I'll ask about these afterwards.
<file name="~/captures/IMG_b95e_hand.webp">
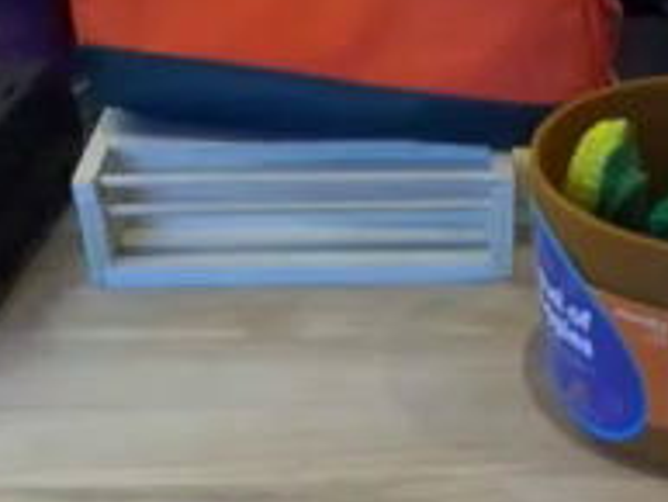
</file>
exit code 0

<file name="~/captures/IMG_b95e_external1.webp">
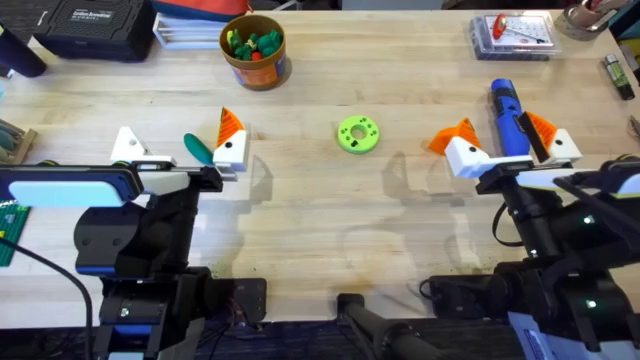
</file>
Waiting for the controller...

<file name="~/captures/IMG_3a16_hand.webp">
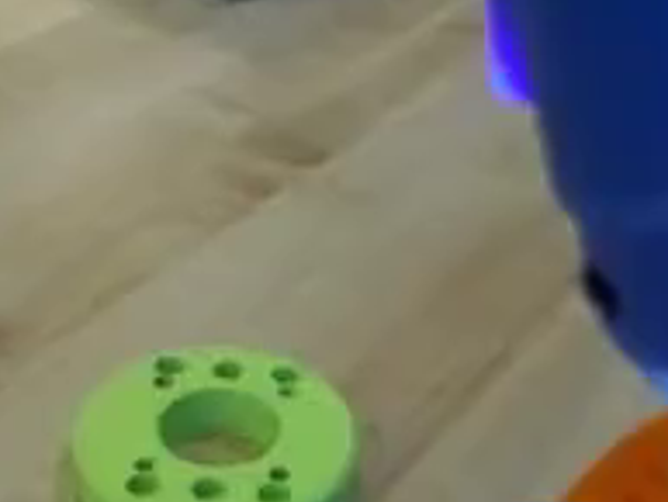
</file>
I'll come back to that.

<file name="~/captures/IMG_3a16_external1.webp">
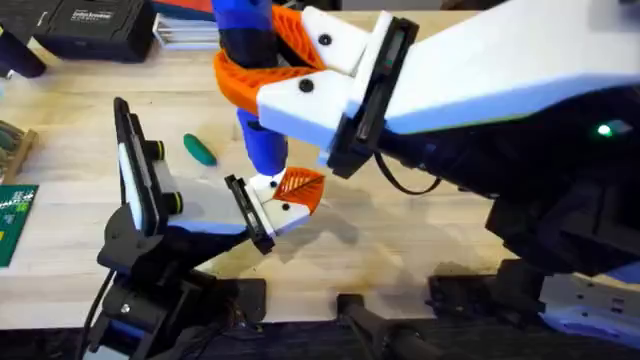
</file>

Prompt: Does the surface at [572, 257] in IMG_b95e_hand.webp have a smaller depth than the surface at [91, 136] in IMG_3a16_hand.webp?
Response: yes

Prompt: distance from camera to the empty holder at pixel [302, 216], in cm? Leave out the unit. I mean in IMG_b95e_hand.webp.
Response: 55.6

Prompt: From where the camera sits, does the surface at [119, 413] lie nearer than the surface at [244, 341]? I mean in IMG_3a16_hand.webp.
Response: yes

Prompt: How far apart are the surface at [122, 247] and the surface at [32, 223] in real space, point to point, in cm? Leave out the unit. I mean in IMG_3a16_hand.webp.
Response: 4.0

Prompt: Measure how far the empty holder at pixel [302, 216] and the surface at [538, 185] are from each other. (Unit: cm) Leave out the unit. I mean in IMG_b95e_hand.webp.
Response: 15.6

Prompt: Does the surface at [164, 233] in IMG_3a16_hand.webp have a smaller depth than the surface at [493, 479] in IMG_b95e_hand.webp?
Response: no

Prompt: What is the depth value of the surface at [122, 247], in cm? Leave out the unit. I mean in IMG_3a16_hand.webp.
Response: 51.9

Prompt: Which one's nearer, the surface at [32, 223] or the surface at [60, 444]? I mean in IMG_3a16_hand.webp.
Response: surface at [60, 444]

